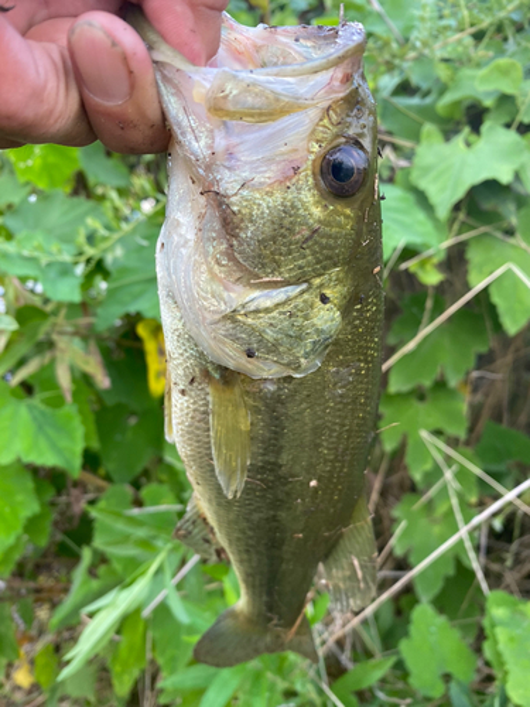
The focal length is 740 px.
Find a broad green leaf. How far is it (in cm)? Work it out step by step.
Position in the image: (109, 620)
Opposite edges: (60, 679), (164, 550)
Size in the image = sqrt((164 - 60)^2 + (679 - 550)^2) = 166 px
Real size: about 7.0 cm
Depth = focal length * real size / size in the image = 740 * 7.0 / 166 = 31.2 cm
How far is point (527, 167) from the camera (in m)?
0.37
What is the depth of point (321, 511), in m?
0.28
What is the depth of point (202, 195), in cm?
21.9
